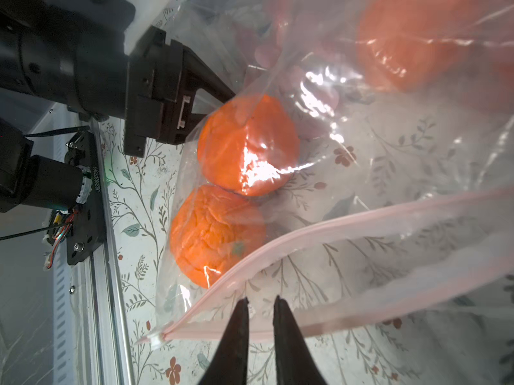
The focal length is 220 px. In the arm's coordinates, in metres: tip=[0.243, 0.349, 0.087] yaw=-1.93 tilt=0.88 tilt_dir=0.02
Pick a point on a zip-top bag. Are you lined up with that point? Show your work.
Zip-top bag: pixel (398, 133)
Spot straight below the gripper: (306, 295)
Offset right in the image ~ 0.076 m
Offset up in the image ~ 0.104 m
Image right, in the arm's axes = (cos(yaw), sin(yaw)) = (cos(-1.93), sin(-1.93)) = (-0.352, -0.936)
Image up, in the arm's axes = (-sin(yaw), cos(yaw)) = (0.936, -0.352)
Move = offset right * image right + offset up * image up = 0.076 * (-0.352, -0.936) + 0.104 * (0.936, -0.352) = (0.071, -0.108) m
Goal = tip + move = (0.243, 0.349) + (0.071, -0.108) = (0.314, 0.241) m
Distance to move = sqrt(0.071**2 + (-0.108)**2) = 0.129 m
Lined up (within 0.02 m)? 0.129 >= 0.02, so no
